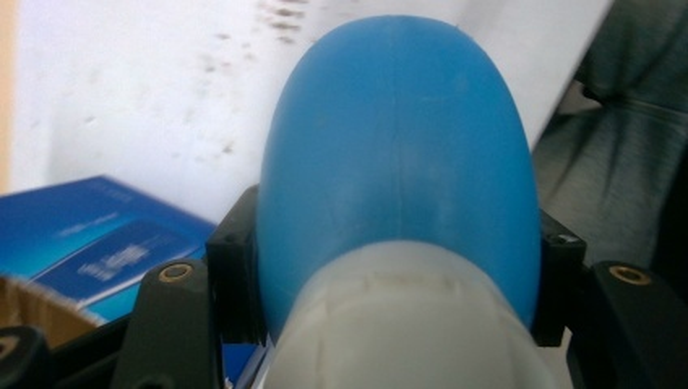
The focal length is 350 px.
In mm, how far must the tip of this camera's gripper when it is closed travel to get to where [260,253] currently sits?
45

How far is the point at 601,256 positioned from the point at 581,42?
0.843 feet

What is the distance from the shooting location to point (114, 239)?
0.285m

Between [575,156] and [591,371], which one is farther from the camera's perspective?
[575,156]

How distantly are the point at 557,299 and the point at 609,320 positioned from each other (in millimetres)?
17

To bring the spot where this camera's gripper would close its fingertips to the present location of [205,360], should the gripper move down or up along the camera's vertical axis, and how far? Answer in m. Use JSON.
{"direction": "down", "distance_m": 0.018}

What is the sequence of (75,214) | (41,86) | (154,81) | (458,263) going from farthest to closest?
(41,86) → (154,81) → (75,214) → (458,263)

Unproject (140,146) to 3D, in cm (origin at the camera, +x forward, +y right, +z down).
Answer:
(36.0, -21.0, -5.0)

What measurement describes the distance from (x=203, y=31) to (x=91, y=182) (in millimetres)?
191

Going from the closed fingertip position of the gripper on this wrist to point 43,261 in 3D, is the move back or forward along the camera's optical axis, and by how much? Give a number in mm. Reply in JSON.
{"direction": "forward", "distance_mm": 123}

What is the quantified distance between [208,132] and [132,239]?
0.119m

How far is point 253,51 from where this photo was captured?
31.5 cm

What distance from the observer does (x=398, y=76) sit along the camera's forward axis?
7.8 cm

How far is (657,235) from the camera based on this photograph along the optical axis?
0.377 meters

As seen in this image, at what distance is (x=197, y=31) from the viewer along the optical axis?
32.0 centimetres

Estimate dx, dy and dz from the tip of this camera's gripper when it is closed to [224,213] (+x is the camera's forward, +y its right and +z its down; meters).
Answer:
(0.249, -0.133, 0.011)

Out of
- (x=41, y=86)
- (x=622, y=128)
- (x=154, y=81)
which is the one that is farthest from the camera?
(x=622, y=128)

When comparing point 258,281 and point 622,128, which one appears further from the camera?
point 622,128

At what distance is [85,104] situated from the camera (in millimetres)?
359

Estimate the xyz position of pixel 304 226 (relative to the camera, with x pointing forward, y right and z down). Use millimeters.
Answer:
(73, -8, 6)

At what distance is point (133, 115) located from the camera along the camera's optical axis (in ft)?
1.156

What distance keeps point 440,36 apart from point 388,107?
0.026 m

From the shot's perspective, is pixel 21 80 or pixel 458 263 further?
pixel 21 80

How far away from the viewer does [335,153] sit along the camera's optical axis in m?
0.074

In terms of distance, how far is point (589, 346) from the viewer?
70mm

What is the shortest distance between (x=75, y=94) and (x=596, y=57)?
1.822 ft

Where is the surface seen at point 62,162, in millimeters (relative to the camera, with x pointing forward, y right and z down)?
(382, -308, -35)
